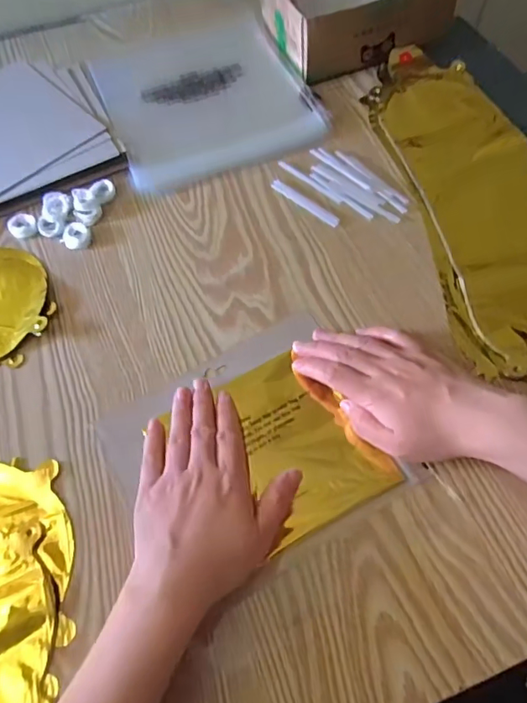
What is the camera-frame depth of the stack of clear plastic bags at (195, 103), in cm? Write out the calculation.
Edge pixels: (112, 130), (297, 74)
Real size parallel to the image plane ≈ 21.2 cm
Apparent size = √((297 - 112)² + (130 - 74)²) = 193 px
Focal length ≈ 510 px
Distance from the camera = focal length · real size / apparent size = 510 · 21.2 / 193 = 56.0 cm
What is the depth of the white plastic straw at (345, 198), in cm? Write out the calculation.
Edge pixels: (312, 172), (371, 219)
Real size parallel to the image plane ≈ 7.2 cm
Apparent size = √((371 - 312)² + (219 - 172)²) = 75 px
Distance from the camera = focal length · real size / apparent size = 510 · 7.2 / 75 = 49.0 cm
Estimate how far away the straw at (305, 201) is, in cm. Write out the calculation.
Edge pixels: (272, 181), (338, 225)
Real size parallel to the image plane ≈ 7.5 cm
Apparent size = √((338 - 272)² + (225 - 181)²) = 79 px
Distance from the camera = focal length · real size / apparent size = 510 · 7.5 / 79 = 48.4 cm
